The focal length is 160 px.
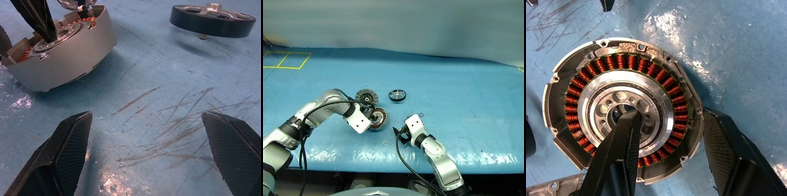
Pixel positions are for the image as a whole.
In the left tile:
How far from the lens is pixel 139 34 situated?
19.7cm

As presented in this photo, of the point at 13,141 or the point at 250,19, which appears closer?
the point at 13,141

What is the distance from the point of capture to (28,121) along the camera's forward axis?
0.411 feet

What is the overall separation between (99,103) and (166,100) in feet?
0.184

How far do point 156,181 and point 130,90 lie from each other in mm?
74

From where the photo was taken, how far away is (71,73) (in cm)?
11.6

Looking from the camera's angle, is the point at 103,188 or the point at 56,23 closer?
the point at 103,188

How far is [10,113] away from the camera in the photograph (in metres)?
0.130

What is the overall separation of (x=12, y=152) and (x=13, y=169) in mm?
12

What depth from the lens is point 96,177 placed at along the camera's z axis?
0.101m

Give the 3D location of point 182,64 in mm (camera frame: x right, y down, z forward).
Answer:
(54, -34, 162)

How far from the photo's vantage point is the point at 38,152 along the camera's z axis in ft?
0.201

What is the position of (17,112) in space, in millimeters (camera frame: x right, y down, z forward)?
(-92, 11, 131)

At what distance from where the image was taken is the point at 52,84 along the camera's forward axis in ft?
0.389

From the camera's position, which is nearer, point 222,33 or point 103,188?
point 103,188

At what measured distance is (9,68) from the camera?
0.380 ft

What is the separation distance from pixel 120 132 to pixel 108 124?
1.2 centimetres
